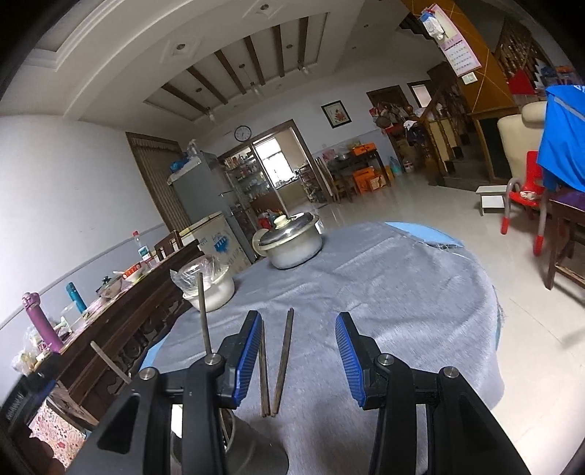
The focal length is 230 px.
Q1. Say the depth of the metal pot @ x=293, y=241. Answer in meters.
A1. 0.641 m

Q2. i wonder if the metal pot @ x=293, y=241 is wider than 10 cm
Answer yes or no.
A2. Yes

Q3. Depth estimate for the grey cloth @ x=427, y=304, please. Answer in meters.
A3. 0.294 m

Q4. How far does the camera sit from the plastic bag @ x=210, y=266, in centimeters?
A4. 64.7 cm

